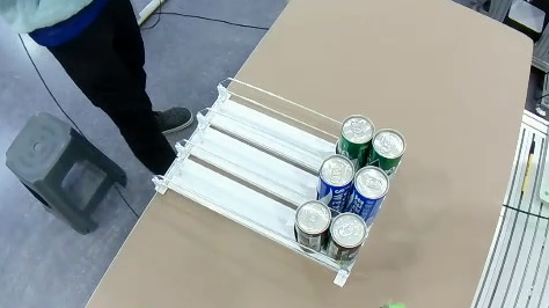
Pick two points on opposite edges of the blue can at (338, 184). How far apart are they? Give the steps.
Actual size: about 4.6 cm
Opposite edges: (319, 181), (351, 186)
Size in the image = sqrt((351 - 319)^2 + (186 - 181)^2) = 32 px
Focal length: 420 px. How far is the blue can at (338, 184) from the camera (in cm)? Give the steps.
Depth = focal length * actual size / size in the image = 420 * 4.6 / 32 = 60.4 cm
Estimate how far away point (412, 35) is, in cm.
87.2
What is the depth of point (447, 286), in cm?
65.4
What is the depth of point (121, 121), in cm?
133.4
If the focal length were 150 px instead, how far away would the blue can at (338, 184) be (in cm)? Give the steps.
Depth = focal length * actual size / size in the image = 150 * 4.6 / 32 = 21.6 cm
